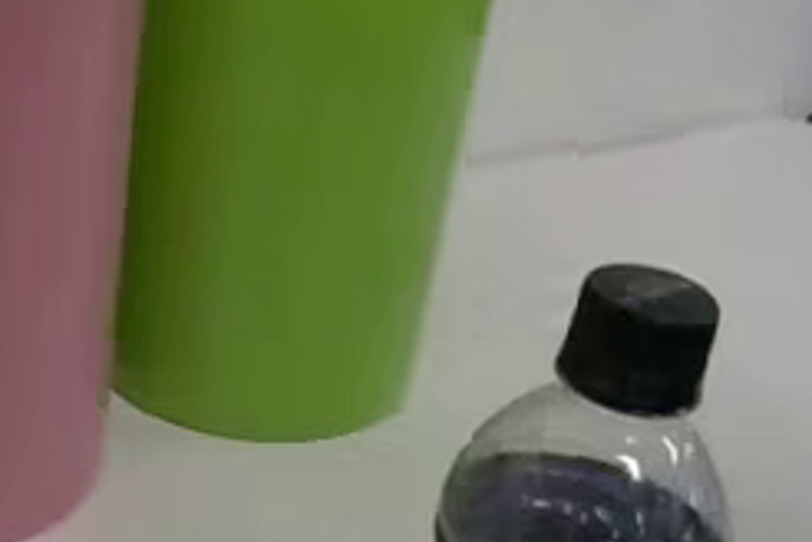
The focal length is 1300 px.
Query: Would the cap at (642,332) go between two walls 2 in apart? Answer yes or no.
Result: Yes
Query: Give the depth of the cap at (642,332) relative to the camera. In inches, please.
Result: 10.5 in
